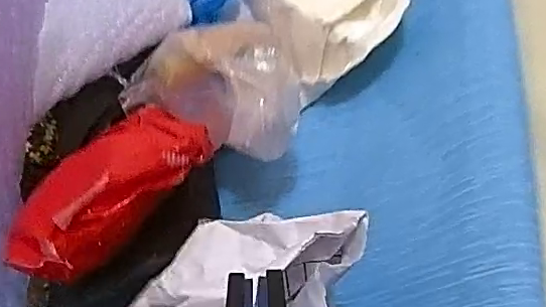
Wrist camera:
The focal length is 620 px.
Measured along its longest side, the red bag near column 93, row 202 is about 0.069 m.
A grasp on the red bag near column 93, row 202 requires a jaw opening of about 0.033 m.
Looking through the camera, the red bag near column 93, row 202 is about 0.180 m away.
